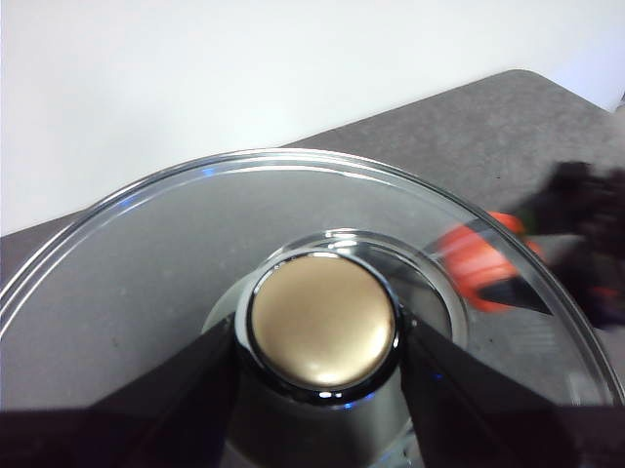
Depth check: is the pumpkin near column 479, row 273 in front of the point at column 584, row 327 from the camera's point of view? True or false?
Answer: False
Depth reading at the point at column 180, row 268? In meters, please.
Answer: Around 0.193 m
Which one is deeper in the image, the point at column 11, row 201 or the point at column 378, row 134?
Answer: The point at column 378, row 134
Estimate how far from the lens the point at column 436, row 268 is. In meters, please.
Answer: Around 0.204 m
